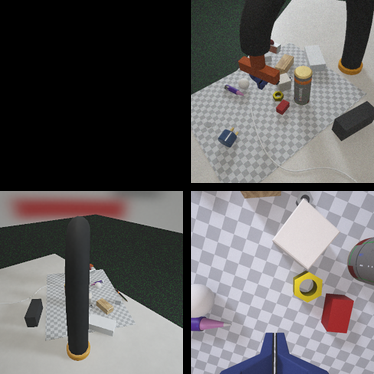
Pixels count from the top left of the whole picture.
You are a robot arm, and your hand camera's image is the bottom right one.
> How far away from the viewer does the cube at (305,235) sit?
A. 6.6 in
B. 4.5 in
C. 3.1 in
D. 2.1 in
B. 4.5 in
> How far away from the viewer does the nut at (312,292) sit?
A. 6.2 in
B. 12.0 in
A. 6.2 in
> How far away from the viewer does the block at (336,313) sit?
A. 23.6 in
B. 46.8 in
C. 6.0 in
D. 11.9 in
C. 6.0 in
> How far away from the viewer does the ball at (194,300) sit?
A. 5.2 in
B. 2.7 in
A. 5.2 in
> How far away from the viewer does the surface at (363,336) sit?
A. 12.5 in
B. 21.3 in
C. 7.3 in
C. 7.3 in
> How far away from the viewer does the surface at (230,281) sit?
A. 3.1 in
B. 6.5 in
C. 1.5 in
B. 6.5 in
